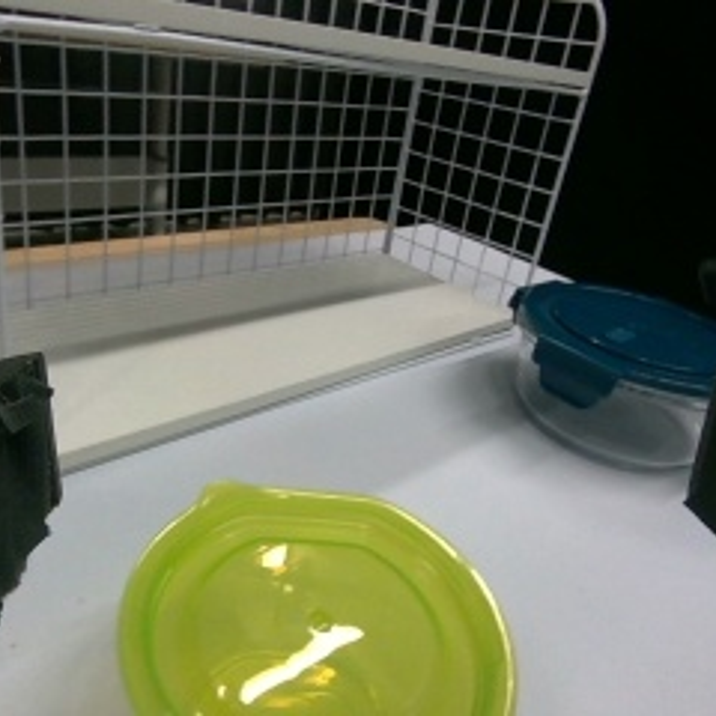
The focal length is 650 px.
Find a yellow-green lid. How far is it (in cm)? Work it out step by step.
Location: (314, 607)
Endpoints: (123, 598), (493, 598)
Apparent size = 493 - 123 = 370 px
Physical size ~ 10.3 cm
Distance from the camera = focal length * physical size / apparent size = 650 * 10.3 / 370 = 18.1 cm
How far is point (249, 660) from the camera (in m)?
0.166
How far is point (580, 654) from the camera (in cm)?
24.8
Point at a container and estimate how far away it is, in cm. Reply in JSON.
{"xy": [636, 365], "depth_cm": 34.4}
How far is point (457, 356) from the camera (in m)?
0.473
